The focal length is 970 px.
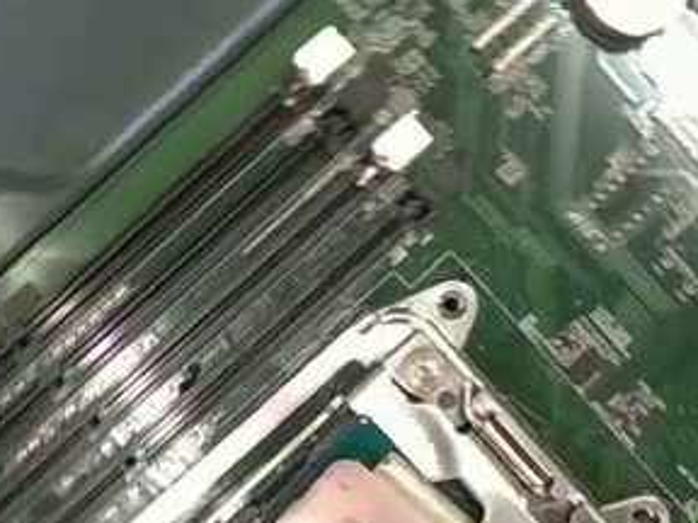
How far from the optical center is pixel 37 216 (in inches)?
7.06

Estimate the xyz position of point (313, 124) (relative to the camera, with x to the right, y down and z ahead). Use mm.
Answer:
(-7, -26, 179)

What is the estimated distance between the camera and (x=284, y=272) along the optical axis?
18.5 cm

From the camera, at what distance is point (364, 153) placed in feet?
0.587

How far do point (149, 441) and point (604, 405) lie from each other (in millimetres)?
88

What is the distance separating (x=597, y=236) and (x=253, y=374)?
7.1 centimetres

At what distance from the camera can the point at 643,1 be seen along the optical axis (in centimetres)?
17.8

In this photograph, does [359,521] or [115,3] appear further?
[359,521]

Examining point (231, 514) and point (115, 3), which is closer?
point (115, 3)

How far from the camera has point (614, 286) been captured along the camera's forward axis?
7.32 inches

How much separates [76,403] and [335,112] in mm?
75

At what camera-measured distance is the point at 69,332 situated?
7.33 inches

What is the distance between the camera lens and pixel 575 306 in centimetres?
18.6

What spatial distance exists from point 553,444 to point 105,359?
88mm

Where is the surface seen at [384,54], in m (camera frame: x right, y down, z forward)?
(0.007, -0.040, 0.185)

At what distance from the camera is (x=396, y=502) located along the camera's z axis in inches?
7.08

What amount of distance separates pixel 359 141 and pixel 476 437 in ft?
0.195

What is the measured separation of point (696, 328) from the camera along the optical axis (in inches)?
7.32

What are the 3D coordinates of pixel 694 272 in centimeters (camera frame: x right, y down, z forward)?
(6.7, 0.2, 18.6)

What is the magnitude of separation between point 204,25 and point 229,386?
68 millimetres
